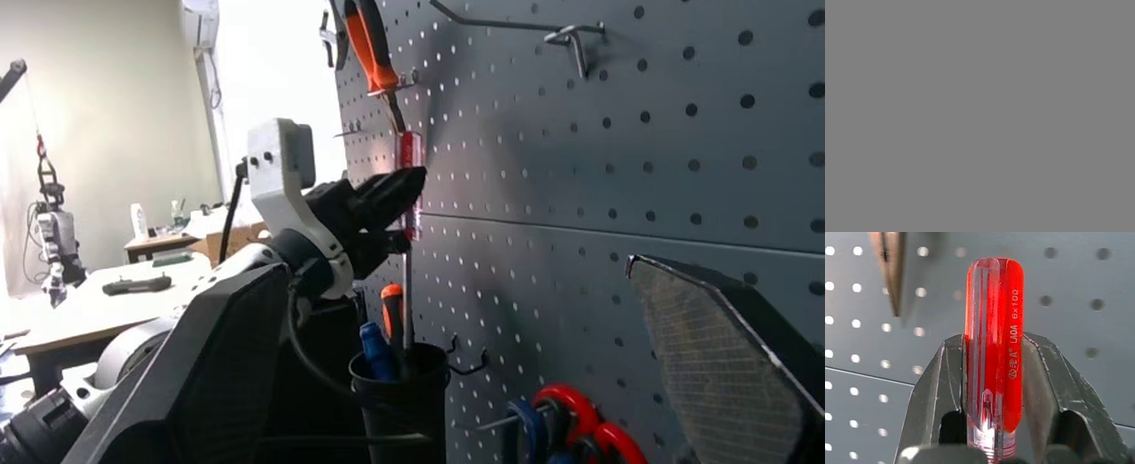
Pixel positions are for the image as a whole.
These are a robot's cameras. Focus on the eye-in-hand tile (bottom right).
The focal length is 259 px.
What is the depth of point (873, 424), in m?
0.175
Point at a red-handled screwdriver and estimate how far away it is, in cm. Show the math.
Location: (993, 352)
Endpoints: (991, 462), (995, 257)
Size in the image = sqrt((995 - 991)^2 + (462 - 257)^2) = 205 px
Physical size ≈ 7.6 cm
Depth = focal length * physical size / size in the image = 259 * 7.6 / 205 = 9.6 cm
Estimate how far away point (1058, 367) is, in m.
0.075
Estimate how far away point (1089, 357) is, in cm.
14.1
